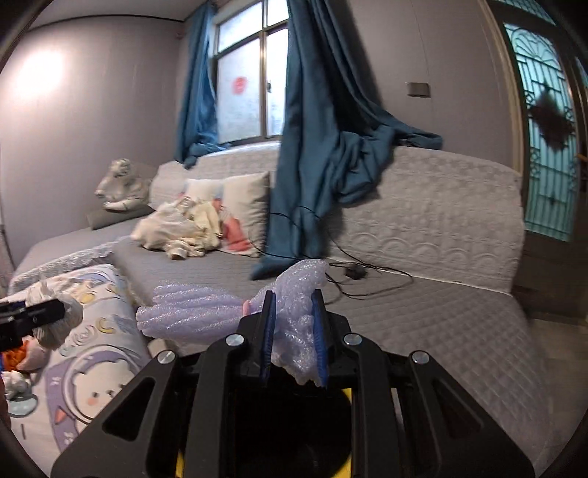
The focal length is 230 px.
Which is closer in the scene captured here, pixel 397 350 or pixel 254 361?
pixel 254 361

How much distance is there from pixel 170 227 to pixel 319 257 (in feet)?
2.315

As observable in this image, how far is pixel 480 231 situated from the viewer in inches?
22.49

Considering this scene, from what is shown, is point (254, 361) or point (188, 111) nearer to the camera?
point (254, 361)

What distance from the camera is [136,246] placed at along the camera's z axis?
3.361 feet

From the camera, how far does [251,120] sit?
5.580 feet

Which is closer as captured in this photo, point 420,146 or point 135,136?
point 420,146

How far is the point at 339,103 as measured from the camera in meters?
0.933

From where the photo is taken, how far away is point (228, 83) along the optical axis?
1.723m

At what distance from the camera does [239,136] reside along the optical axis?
1.833 meters

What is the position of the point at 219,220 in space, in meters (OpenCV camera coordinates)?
(-0.347, -0.089, 1.019)

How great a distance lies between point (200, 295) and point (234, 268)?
70.7 cm

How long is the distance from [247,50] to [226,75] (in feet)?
1.116

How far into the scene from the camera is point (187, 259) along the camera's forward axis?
2.932 ft

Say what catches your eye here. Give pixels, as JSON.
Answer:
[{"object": "glass door", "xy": [544, 125]}]

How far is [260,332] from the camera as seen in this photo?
8.2cm

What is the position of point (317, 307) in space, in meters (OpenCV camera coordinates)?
(0.011, 0.032, 0.103)

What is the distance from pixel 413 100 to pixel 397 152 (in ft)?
1.420
